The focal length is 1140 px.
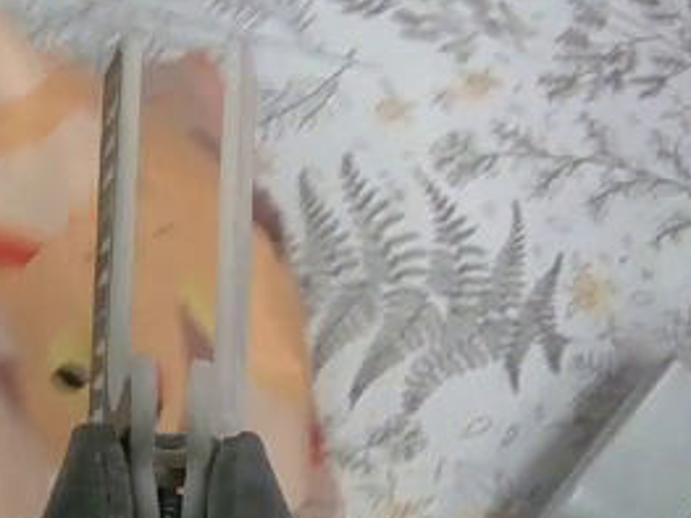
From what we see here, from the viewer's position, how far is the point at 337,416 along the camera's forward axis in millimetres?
434

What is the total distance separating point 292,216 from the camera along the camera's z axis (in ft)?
1.48

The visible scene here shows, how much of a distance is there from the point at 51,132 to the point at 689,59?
313 millimetres

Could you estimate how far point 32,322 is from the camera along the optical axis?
11.99 inches

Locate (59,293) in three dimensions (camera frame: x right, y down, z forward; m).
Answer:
(-0.082, 0.010, 0.317)

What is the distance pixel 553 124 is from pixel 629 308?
8.2 cm

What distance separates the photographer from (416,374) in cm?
44.8

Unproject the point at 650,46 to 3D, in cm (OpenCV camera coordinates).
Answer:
(12.8, -9.1, 51.6)

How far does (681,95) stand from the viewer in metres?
0.51

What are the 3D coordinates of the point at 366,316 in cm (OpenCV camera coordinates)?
(0.6, 2.3, 44.8)

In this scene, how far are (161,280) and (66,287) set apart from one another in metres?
0.04

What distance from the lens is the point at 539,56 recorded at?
1.640ft

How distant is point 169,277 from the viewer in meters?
0.35

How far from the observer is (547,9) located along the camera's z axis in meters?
0.51

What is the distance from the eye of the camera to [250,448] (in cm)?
13.1

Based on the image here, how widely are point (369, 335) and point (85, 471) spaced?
0.33 metres
